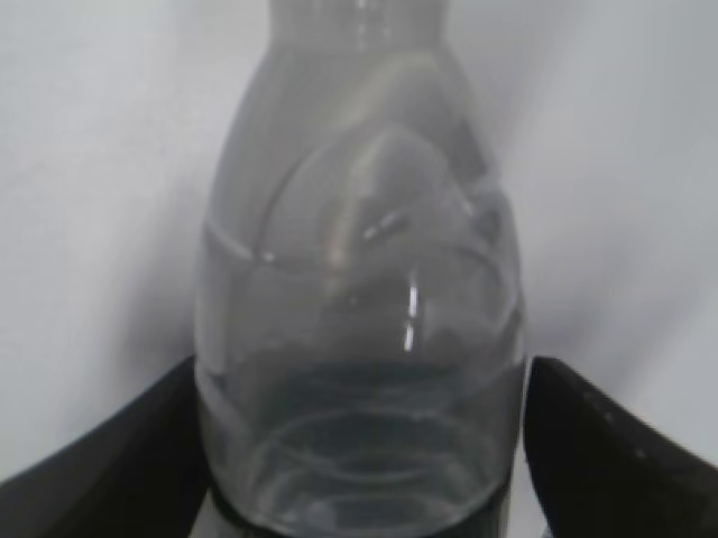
Give the depth of the spot at (x=20, y=480) relative to the camera. Tell me briefly. -> About 2.9in from the camera.
How distant is the spot at (x=331, y=267) from the spot at (x=20, y=480)? Tell me briefly. -> Around 2.8in, point to point.
which of the spot at (x=679, y=323) and the spot at (x=181, y=118) does the camera see from farther away
Tell me briefly. -> Looks like the spot at (x=679, y=323).
Estimate the camera's range to the spot at (x=579, y=167). Tell me briefly. -> Looks like 5.0in.
What distance separates the spot at (x=291, y=65) from the camera? Answer in a sentence. -> It's roughly 4.6in from the lens.
please estimate depth for the spot at (x=331, y=267)
Answer in a sentence. -> It's about 5.1in away.
